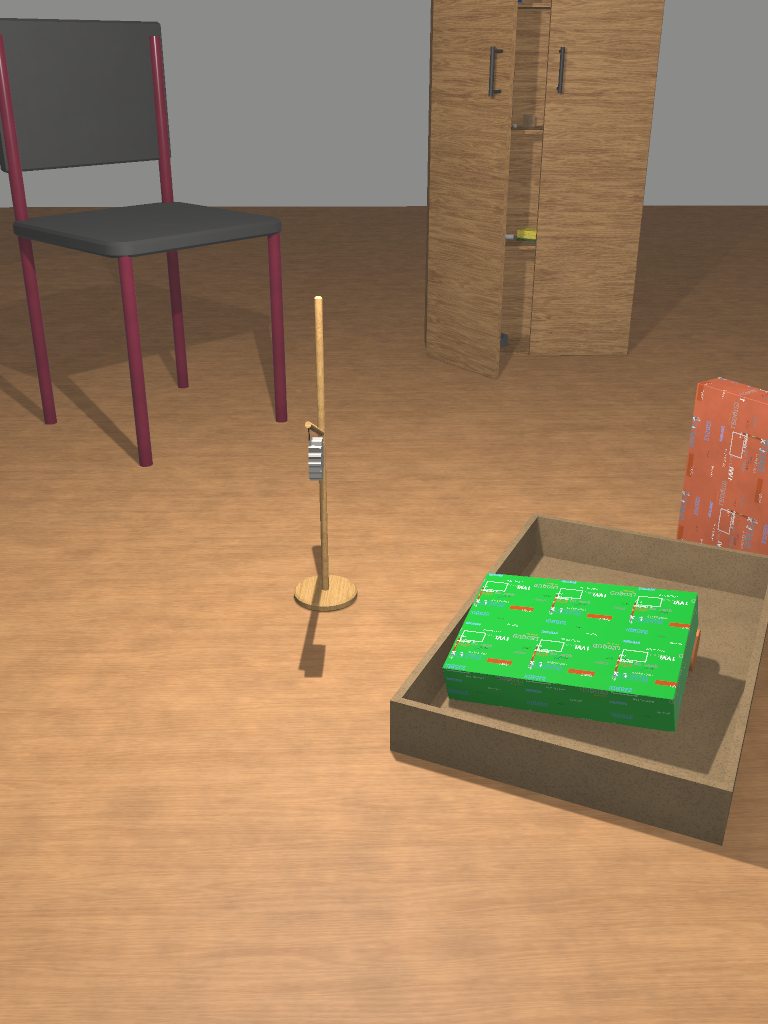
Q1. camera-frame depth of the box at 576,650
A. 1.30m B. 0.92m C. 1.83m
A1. A

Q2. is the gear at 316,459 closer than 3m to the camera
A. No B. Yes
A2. B

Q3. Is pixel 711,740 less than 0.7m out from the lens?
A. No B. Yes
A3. A

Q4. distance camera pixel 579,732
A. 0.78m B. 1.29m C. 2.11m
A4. B

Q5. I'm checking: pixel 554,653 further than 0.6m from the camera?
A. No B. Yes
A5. B

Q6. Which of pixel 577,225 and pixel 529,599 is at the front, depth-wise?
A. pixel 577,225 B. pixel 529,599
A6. B

